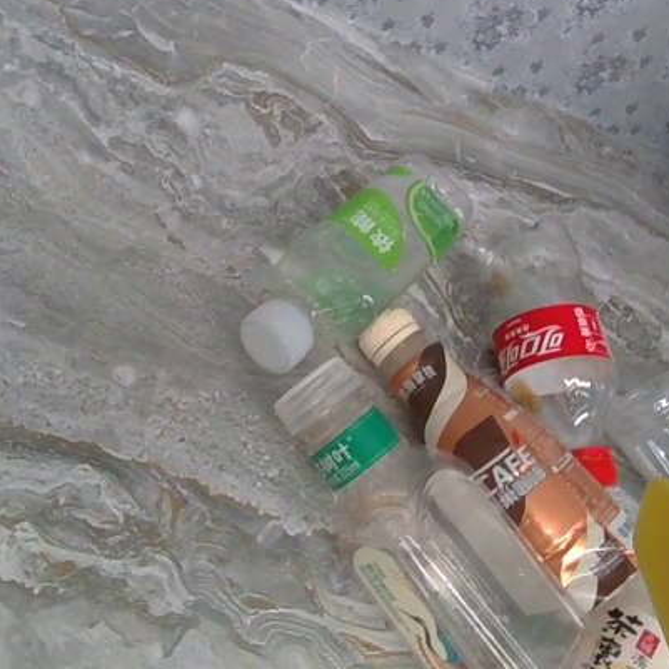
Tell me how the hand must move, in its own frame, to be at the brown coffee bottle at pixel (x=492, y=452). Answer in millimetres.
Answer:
Move the gripper 87mm right, 136mm down and 170mm forward.
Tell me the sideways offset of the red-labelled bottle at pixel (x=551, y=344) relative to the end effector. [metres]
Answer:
Just about 0.13m right.
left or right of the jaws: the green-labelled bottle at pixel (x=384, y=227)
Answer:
From what I can see, right.
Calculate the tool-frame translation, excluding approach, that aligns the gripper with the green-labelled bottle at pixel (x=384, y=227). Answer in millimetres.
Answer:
Move 39mm right and 55mm down.
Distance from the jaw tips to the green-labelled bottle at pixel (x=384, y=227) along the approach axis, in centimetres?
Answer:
Estimated 25cm.
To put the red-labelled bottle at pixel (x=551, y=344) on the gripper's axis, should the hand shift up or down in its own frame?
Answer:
In the tool frame, pointing straight at the red-labelled bottle at pixel (x=551, y=344) requires the gripper to move down.
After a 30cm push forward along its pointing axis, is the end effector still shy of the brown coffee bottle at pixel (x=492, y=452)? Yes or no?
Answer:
no
